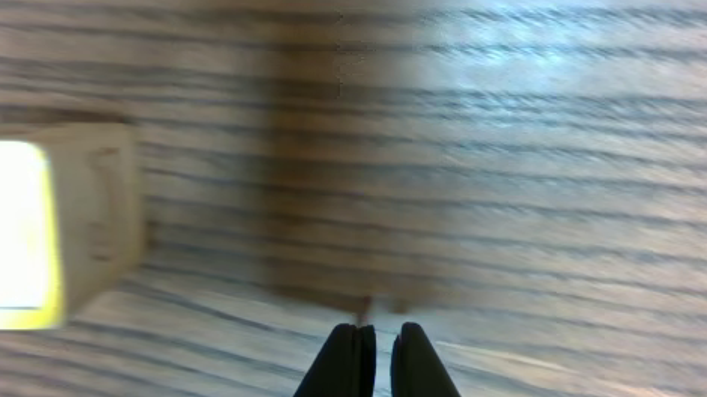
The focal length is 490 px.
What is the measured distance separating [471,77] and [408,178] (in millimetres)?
24

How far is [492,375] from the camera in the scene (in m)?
0.112

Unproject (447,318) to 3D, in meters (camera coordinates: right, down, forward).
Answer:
(0.021, 0.026, 0.108)

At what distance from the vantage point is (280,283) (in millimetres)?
107

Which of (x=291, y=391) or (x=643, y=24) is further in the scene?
(x=291, y=391)

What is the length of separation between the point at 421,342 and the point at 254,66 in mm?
61

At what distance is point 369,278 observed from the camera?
0.107 metres

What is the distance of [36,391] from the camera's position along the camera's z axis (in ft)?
0.379

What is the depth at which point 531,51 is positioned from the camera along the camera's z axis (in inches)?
3.72

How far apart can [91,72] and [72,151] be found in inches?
1.01

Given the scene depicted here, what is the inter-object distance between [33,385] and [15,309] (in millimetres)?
51

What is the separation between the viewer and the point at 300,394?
0.218 feet

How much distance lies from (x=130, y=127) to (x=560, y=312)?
0.328 feet

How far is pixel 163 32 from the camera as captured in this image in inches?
3.77

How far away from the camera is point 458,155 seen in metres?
0.100

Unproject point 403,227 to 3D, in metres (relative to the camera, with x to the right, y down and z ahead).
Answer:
(0.011, 0.006, 0.104)

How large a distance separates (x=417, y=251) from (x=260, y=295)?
3.5cm

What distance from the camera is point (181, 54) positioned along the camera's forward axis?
3.81 inches

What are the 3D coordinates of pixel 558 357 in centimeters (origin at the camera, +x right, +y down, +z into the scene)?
(4.6, 3.6, 11.0)
